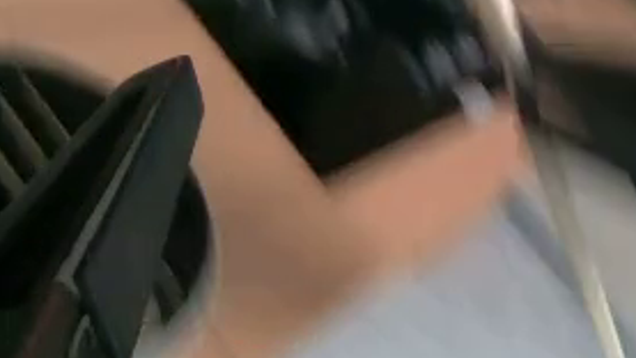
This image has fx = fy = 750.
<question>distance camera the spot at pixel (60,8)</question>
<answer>Approximately 65.8 cm</answer>
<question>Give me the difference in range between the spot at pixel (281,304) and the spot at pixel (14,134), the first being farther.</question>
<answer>Approximately 32.2 cm</answer>
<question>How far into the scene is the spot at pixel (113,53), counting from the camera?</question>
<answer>Approximately 65.4 cm</answer>
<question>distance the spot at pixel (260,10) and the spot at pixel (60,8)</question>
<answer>Approximately 17.3 cm</answer>
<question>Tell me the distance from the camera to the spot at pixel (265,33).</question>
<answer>Approximately 71.5 cm</answer>
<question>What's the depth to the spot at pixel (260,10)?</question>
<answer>Approximately 71.5 cm</answer>
